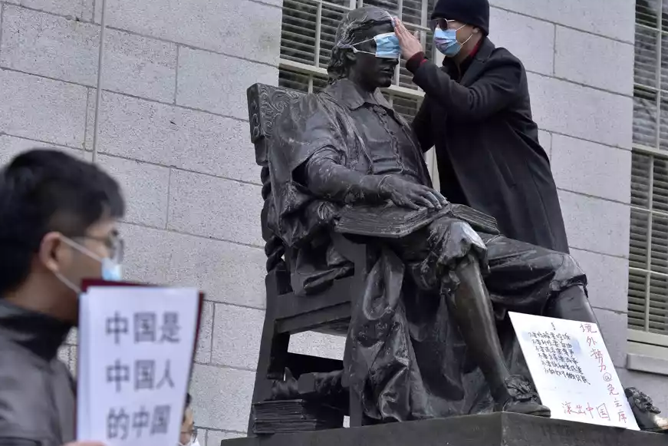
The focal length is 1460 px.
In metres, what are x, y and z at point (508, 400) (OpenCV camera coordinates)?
(0.67, 0.68, 5.63)

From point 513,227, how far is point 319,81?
12.6 feet

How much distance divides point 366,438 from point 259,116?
6.12ft

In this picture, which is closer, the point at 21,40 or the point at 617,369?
the point at 21,40

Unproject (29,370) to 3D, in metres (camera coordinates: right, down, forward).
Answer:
(-0.50, 0.24, 2.38)

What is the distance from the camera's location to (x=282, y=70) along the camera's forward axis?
10.0 m

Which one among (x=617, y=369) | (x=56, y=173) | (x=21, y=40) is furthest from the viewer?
(x=617, y=369)

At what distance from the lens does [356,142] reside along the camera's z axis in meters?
6.60

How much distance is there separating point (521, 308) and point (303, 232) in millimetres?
1019

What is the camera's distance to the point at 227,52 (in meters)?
9.54

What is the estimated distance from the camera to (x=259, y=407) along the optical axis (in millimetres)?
6584

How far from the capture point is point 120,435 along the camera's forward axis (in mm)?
2199

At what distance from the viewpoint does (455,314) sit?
5849mm

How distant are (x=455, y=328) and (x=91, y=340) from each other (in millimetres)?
4084

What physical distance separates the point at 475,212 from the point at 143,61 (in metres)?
3.56

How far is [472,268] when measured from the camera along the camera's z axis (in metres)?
5.83

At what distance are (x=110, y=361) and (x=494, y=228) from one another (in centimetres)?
428

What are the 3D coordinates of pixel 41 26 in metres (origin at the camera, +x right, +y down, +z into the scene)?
(-1.77, -1.19, 8.84)

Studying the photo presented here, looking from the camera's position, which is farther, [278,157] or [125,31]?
[125,31]

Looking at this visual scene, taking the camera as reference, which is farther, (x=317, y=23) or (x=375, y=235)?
(x=317, y=23)

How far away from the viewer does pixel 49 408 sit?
7.82ft

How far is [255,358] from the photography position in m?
9.24

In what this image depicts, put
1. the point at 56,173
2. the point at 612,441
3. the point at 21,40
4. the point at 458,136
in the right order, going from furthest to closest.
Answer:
the point at 21,40 → the point at 458,136 → the point at 612,441 → the point at 56,173
